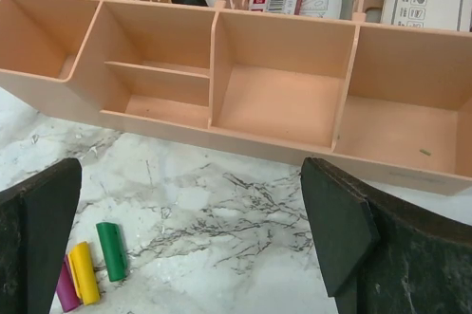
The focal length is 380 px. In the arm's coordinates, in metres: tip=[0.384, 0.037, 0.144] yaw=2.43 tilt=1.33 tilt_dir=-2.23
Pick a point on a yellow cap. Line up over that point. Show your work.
Yellow cap: at (80, 262)
Going straight down, the gripper lands at: (234, 220)
Gap right in the image ≈ -0.109 m
Gap up in the image ≈ -0.025 m
Image right, in the arm's axes = (cos(yaw), sin(yaw)) = (cos(2.43), sin(2.43)) = (-0.757, 0.653)
Image up, in the arm's axes = (-sin(yaw), cos(yaw)) = (-0.653, -0.757)
Move = gap right · image right + gap up · image up = -0.109 · (-0.757, 0.653) + (-0.025) · (-0.653, -0.757) = (0.099, -0.052) m
New position = tip + move = (0.384, 0.037) + (0.099, -0.052) = (0.483, -0.015) m
Length of the move = √(0.099² + (-0.052)²) = 0.112 m
Lined up already (within 0.02 m)? 0.112 ≥ 0.02, so no
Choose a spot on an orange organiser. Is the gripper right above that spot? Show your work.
Orange organiser: at (403, 105)
Going straight down, the gripper lands at: (234, 220)
Gap right in the image ≈ 0.126 m
Gap up in the image ≈ 0.074 m
Image right, in the arm's axes = (cos(yaw), sin(yaw)) = (cos(2.43), sin(2.43)) = (-0.757, 0.653)
Image up, in the arm's axes = (-sin(yaw), cos(yaw)) = (-0.653, -0.757)
Move = gap right · image right + gap up · image up = 0.126 · (-0.757, 0.653) + 0.074 · (-0.653, -0.757) = (-0.144, 0.026) m
New position = tip + move = (0.384, 0.037) + (-0.144, 0.026) = (0.240, 0.063) m
Length of the move = √((-0.144)² + 0.026²) = 0.146 m
Lined up (within 0.02 m)? 0.146 ≥ 0.02, so no
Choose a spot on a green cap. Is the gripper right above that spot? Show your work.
Green cap: at (109, 236)
Going straight down, the gripper lands at: (234, 220)
Gap right in the image ≈ -0.089 m
Gap up in the image ≈ -0.009 m
Image right, in the arm's axes = (cos(yaw), sin(yaw)) = (cos(2.43), sin(2.43)) = (-0.757, 0.653)
Image up, in the arm's axes = (-sin(yaw), cos(yaw)) = (-0.653, -0.757)
Move = gap right · image right + gap up · image up = -0.089 · (-0.757, 0.653) + (-0.009) · (-0.653, -0.757) = (0.073, -0.051) m
New position = tip + move = (0.384, 0.037) + (0.073, -0.051) = (0.457, -0.014) m
Length of the move = √(0.073² + (-0.051)²) = 0.089 m
Lined up (within 0.02 m)? 0.089 ≥ 0.02, so no
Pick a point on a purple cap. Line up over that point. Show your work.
Purple cap: at (66, 288)
Going straight down, the gripper lands at: (234, 220)
Gap right in the image ≈ -0.119 m
Gap up in the image ≈ -0.043 m
Image right, in the arm's axes = (cos(yaw), sin(yaw)) = (cos(2.43), sin(2.43)) = (-0.757, 0.653)
Image up, in the arm's axes = (-sin(yaw), cos(yaw)) = (-0.653, -0.757)
Move = gap right · image right + gap up · image up = -0.119 · (-0.757, 0.653) + (-0.043) · (-0.653, -0.757) = (0.118, -0.045) m
New position = tip + move = (0.384, 0.037) + (0.118, -0.045) = (0.502, -0.008) m
Length of the move = √(0.118² + (-0.045)²) = 0.126 m
Lined up already (within 0.02 m)? 0.126 ≥ 0.02, so no
